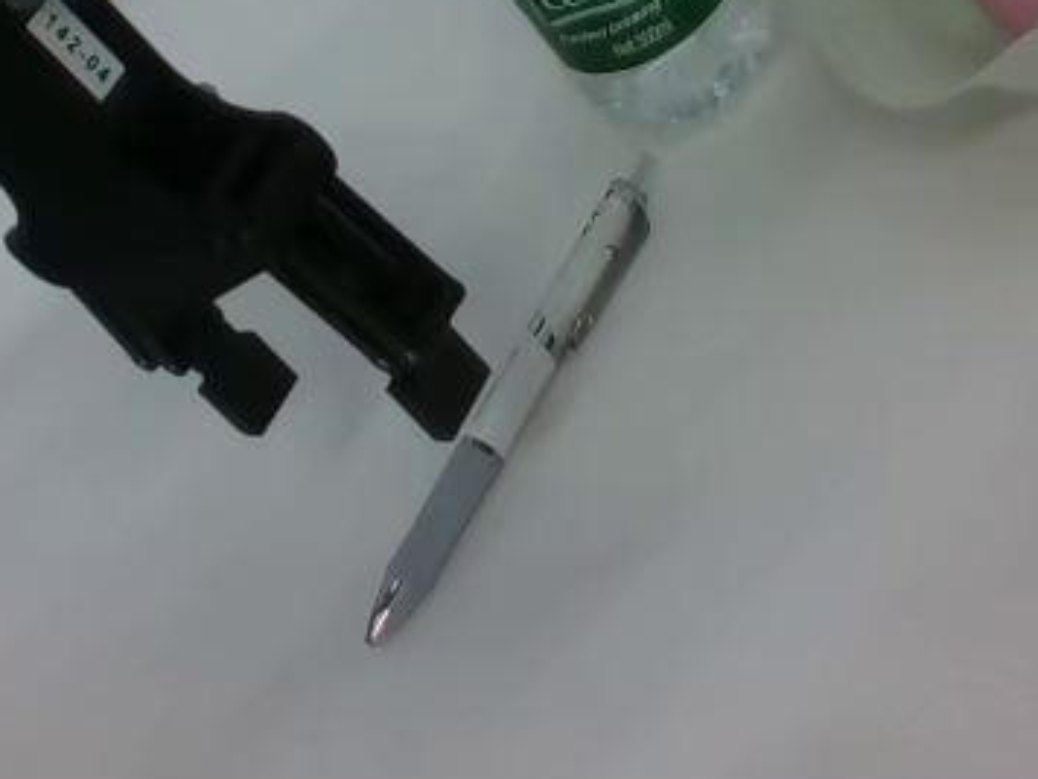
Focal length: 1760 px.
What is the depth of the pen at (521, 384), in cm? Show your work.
Actual size ≈ 13.8 cm
Endpoints: (364, 640), (644, 185)
Size in pixels = sqrt((644 - 364)^2 + (640 - 185)^2) = 534 px
Depth = focal length * actual size / size in pixels = 1760 * 13.8 / 534 = 45.5 cm
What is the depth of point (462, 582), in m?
0.427
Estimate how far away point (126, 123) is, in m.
0.385
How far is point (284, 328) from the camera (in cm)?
53.4
